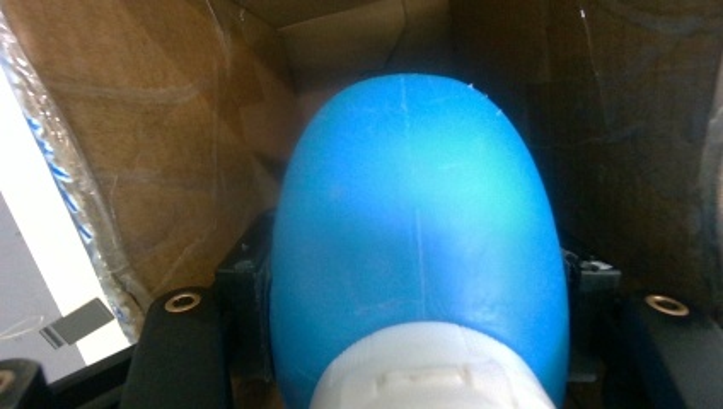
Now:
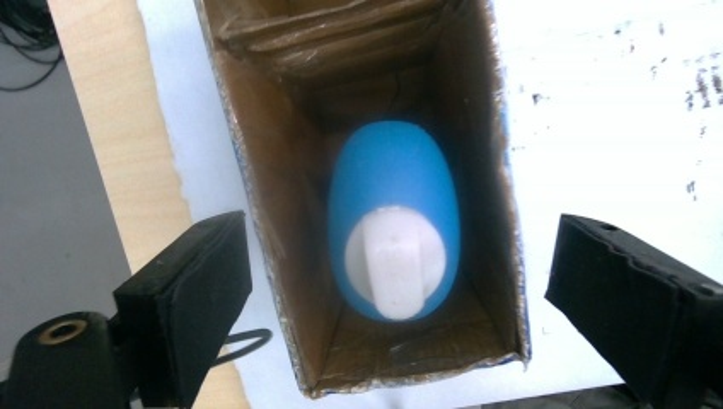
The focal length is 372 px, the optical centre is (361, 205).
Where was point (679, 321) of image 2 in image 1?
on the gripper
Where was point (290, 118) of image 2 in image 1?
[230, 66]
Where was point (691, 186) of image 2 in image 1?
out of view
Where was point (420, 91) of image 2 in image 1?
[437, 26]
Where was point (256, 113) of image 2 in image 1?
[123, 49]
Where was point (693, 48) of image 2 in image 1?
out of view
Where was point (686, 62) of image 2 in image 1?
out of view
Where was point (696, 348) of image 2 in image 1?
on the gripper
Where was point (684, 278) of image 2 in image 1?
on the gripper
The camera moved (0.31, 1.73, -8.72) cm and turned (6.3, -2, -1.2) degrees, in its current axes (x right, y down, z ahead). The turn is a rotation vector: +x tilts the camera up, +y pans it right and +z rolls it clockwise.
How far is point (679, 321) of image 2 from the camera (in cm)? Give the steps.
Same point in image 1: it moves with the camera, so can't triangulate
Depth ~ 6.1 cm
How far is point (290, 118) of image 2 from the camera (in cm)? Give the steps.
Same point in image 1: (230, 66)
Lens distortion: small
Without the rotation = (230, 66) rotated by (-6.3, 2, 1.2) degrees = (251, 110)
Shift in x = 251 - 290 = -39 px
Pixels from centre = 251 - 361 = -110 px
Depth = (focal length * move right - pixels from centre * move ahead) / shift = (372 * 0.31 - (-110) * (-8.72)) / (-39) = (115.32 - 959.2) / (-39) = -843.88 / (-39) = 21.6 cm
